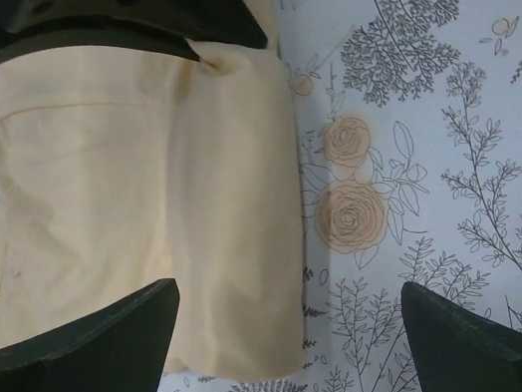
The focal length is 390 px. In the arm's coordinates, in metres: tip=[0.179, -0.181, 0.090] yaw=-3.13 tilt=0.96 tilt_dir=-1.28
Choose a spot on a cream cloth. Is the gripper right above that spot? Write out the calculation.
Cream cloth: at (128, 159)
Spot straight below the gripper: (336, 279)
Offset right in the picture ~ -0.144 m
Offset up in the picture ~ 0.078 m
Picture right, in the arm's axes = (cos(yaw), sin(yaw)) = (cos(-3.13), sin(-3.13)) = (-1.000, -0.012)
Picture up, in the arm's axes = (-sin(yaw), cos(yaw)) = (0.012, -1.000)
Move = offset right * picture right + offset up * picture up = -0.144 * (-1.000, -0.012) + 0.078 * (0.012, -1.000) = (0.145, -0.076) m
Target = tip + move = (0.179, -0.181) + (0.145, -0.076) = (0.324, -0.257) m
Distance to move = sqrt(0.145**2 + (-0.076)**2) = 0.164 m
Lined up (within 0.02 m)? 0.164 >= 0.02, so no
